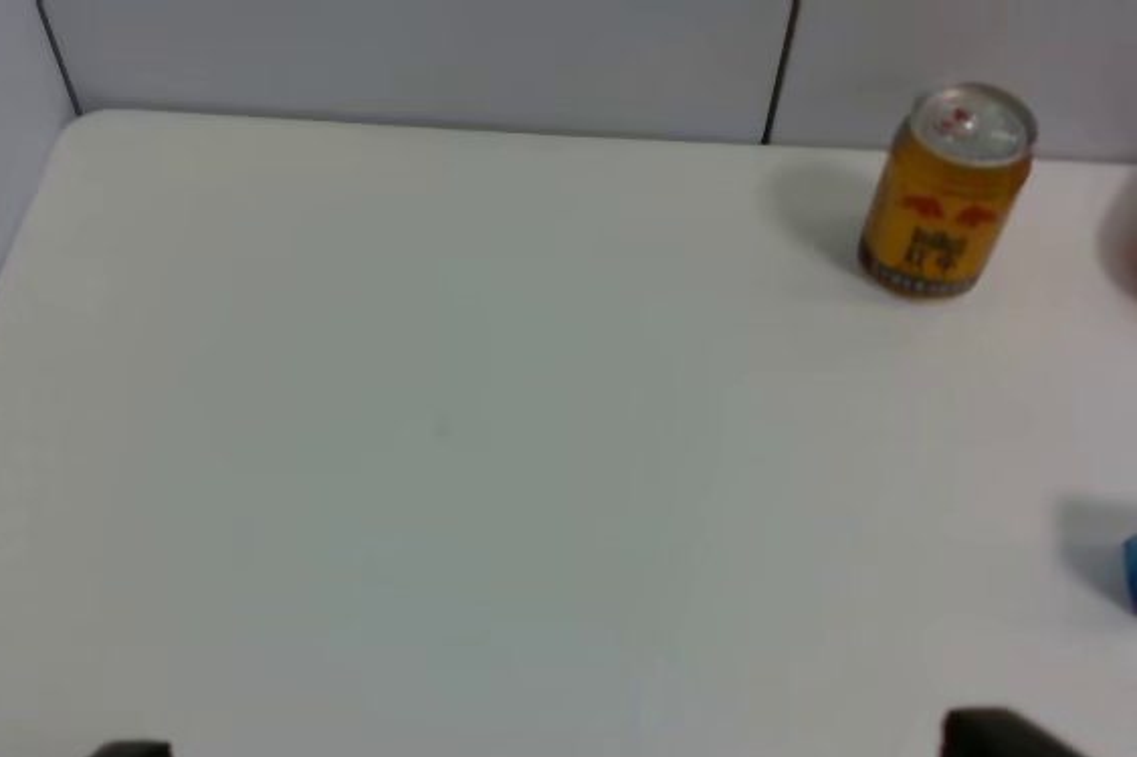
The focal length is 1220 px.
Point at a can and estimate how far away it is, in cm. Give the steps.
Position in the image: (956, 172)
Opposite edges: (887, 163), (1006, 218)
Apparent size = √((1006 − 887)² + (218 − 163)²) = 131 px
Real size ≈ 5.8 cm
Depth = focal length × real size ÷ apparent size = 1220 × 5.8 ÷ 131 = 54.0 cm
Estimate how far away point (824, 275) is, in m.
0.61
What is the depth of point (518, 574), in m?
0.50
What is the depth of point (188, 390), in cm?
55.5
